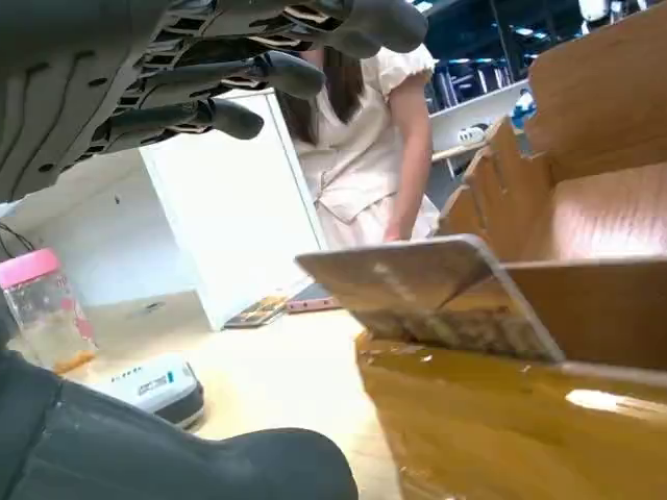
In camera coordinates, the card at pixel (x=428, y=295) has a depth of 9.8 centimetres.
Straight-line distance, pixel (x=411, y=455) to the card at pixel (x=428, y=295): 5.8 centimetres.
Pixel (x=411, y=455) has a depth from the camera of 12.9 centimetres.
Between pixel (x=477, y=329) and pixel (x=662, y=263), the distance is 4.0 centimetres.
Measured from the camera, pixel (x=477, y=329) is 9.9 centimetres away.
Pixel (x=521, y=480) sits 10.2 centimetres from the camera.
